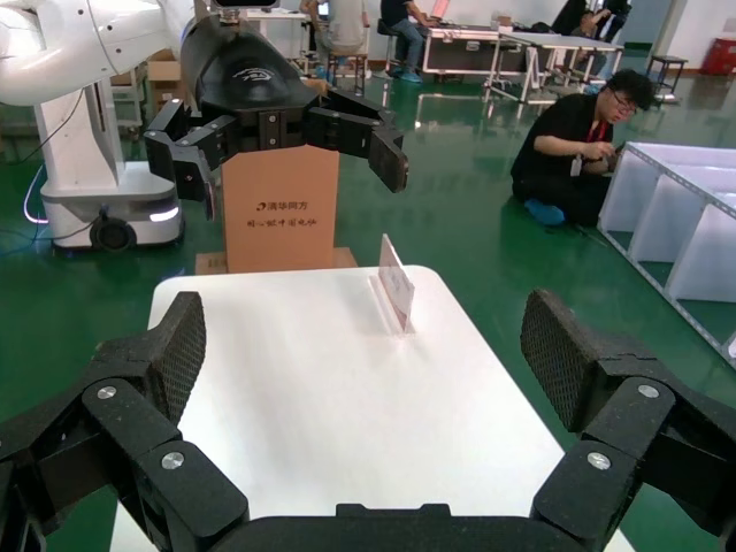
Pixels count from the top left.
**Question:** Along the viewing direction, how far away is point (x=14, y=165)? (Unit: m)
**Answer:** The depth is 3.047 m.

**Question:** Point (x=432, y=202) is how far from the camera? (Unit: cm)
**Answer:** I'd estimate 293.0 cm.

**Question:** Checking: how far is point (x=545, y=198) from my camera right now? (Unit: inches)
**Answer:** Looks like 109.7 in.

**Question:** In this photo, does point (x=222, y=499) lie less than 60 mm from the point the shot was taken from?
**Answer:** no

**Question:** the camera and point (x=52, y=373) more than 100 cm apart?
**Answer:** yes

